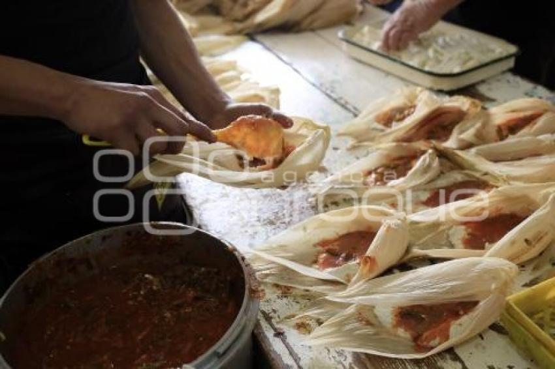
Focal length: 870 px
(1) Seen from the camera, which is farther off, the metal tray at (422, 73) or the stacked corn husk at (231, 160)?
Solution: metal tray
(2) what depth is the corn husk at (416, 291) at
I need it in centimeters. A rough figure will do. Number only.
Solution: 87
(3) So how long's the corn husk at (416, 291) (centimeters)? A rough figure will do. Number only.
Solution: 22
